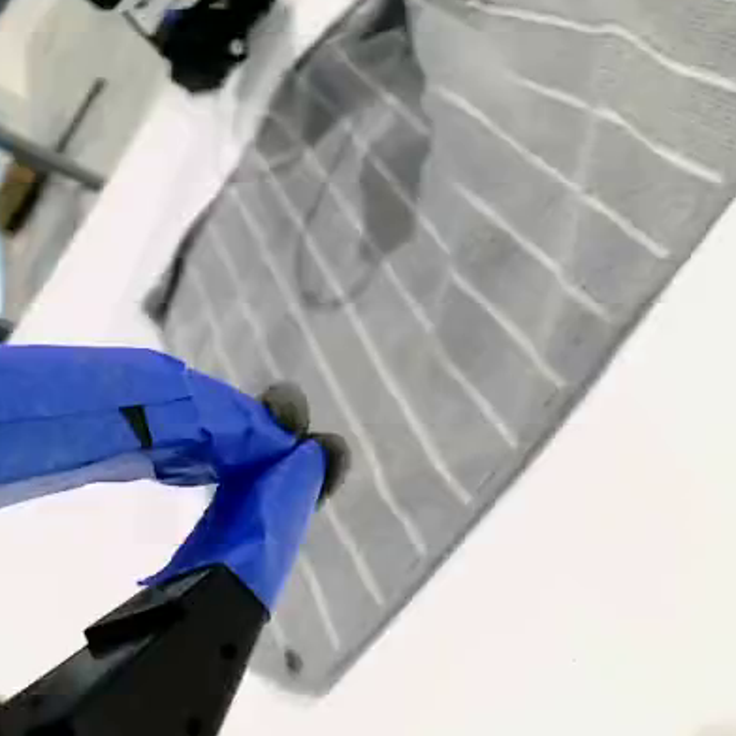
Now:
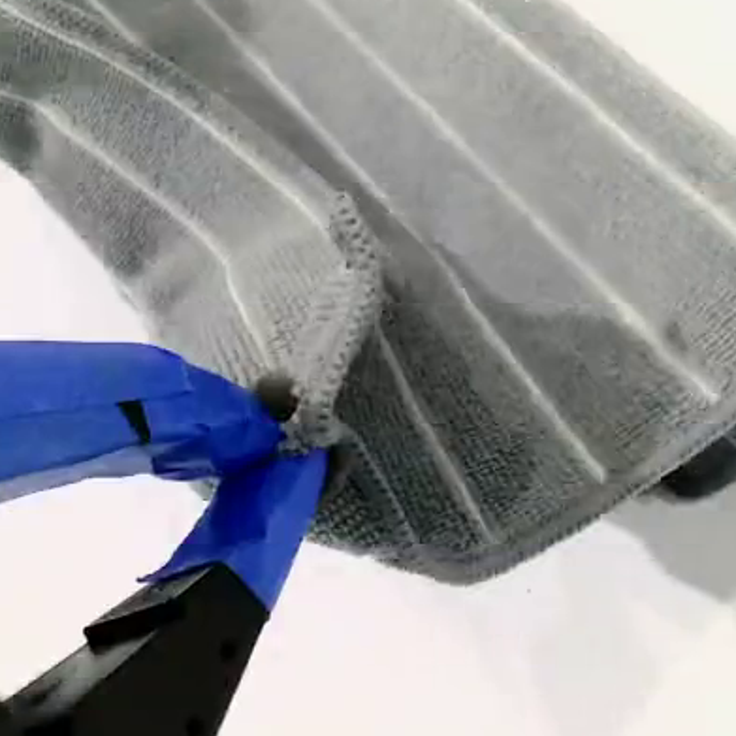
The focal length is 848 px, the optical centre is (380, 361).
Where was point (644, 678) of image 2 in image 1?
out of view
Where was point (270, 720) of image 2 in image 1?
out of view
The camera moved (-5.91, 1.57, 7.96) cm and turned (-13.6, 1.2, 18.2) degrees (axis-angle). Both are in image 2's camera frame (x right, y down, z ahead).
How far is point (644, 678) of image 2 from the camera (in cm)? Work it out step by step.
Same point in image 1: out of view, so can't triangulate
Depth ≈ 23.2 cm
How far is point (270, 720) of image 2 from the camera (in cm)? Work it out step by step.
Same point in image 1: out of view, so can't triangulate
Depth ≈ 37.2 cm
